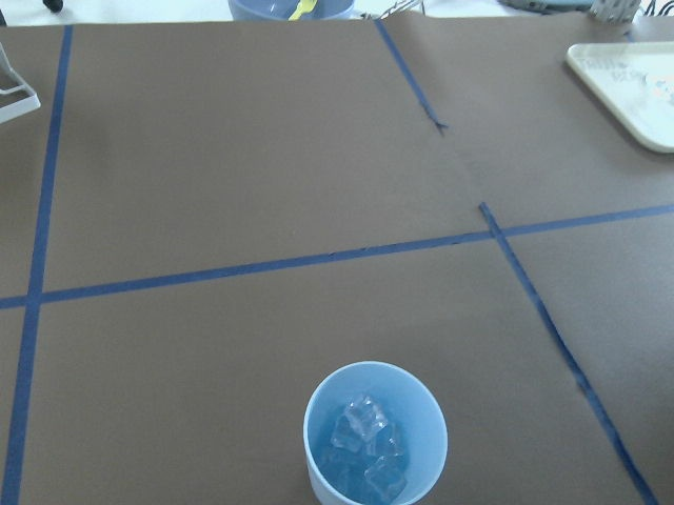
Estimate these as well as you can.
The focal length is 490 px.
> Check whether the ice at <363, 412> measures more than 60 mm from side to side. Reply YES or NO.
NO
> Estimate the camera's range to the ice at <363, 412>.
The depth is 29.9 cm.
